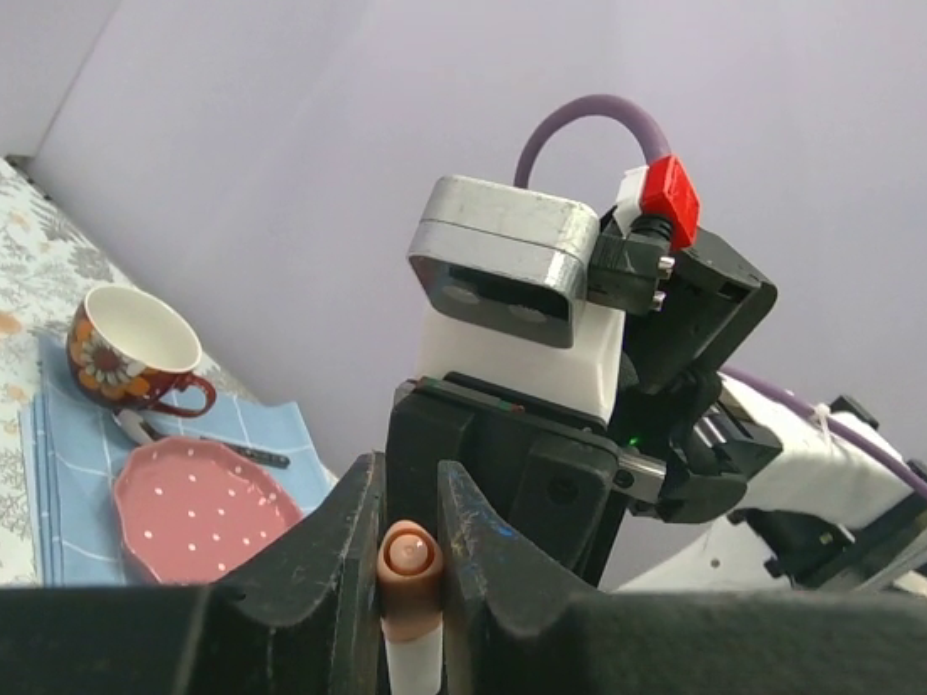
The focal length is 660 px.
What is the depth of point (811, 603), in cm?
3.3
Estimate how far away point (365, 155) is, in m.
0.735
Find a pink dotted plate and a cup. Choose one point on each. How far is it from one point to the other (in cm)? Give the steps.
Pink dotted plate: pixel (201, 507), depth ~ 58.6 cm
Cup: pixel (140, 371), depth ~ 55.8 cm
Offset in the image plane ~ 12.7 cm
Depth offset = 58.6 - 55.8 = 2.8 cm
Distance = sqrt(offset in the image plane**2 + depth offset**2) = sqrt(12.7**2 + 2.8**2) = 13.0 cm
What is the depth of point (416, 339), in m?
0.776
